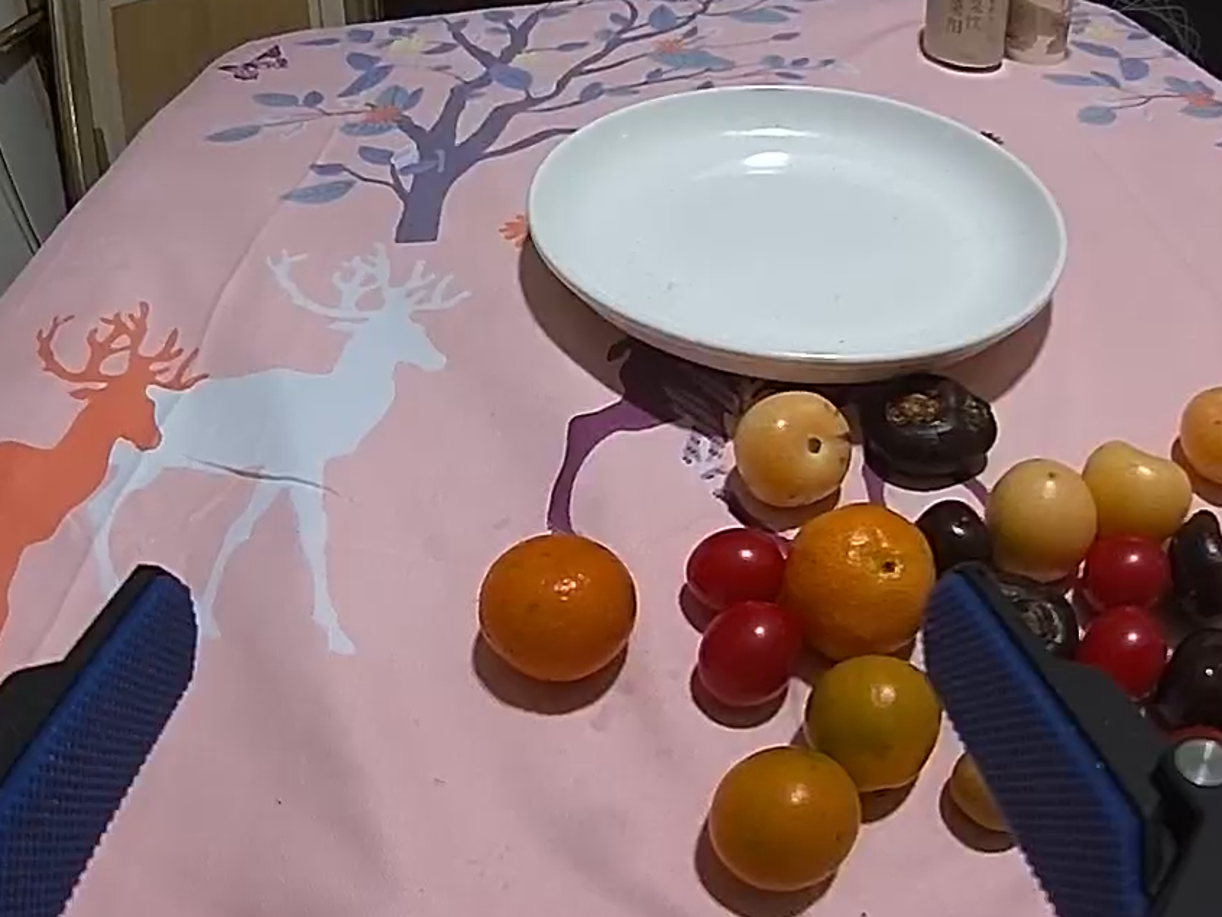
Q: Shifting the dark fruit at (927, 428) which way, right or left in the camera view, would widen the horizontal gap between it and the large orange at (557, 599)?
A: right
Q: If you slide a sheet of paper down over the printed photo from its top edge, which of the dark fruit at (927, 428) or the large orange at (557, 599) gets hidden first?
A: the dark fruit
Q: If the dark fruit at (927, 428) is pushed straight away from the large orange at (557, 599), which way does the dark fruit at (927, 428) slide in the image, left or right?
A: right
